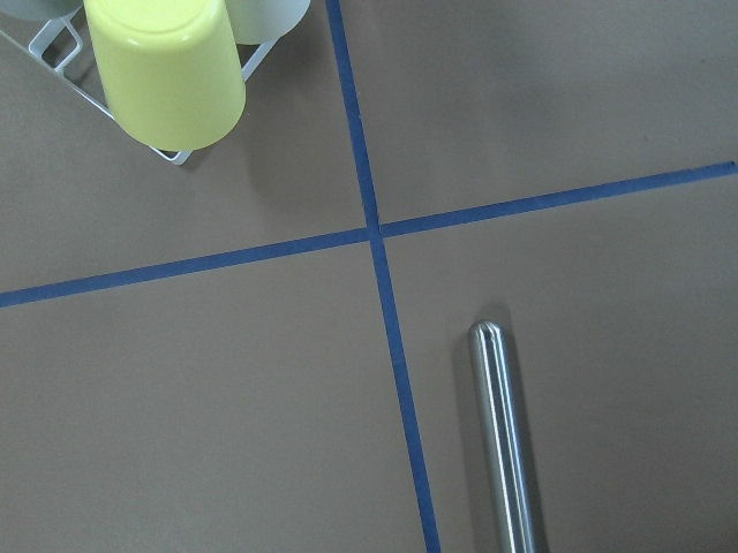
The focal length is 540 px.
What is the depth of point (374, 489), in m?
0.374
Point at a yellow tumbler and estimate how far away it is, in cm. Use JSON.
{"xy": [165, 52], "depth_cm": 23.1}
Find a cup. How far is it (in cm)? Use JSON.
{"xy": [260, 22], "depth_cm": 28.9}
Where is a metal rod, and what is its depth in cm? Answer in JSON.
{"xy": [486, 334], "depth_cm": 36.3}
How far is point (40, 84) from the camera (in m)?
0.380
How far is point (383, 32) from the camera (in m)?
0.384
